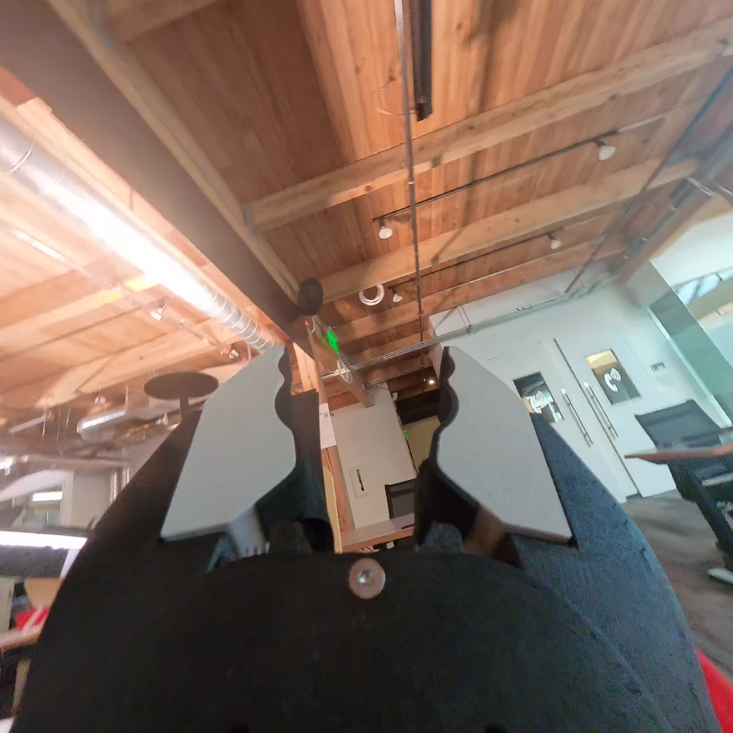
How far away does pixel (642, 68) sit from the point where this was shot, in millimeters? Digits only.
2292
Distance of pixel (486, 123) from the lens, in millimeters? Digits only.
2406
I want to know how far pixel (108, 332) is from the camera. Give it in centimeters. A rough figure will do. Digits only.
363
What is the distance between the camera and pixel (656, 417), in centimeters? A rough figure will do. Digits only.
240
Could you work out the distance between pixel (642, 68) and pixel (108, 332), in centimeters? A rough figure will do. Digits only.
558
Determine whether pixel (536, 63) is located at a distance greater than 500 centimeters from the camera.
No.
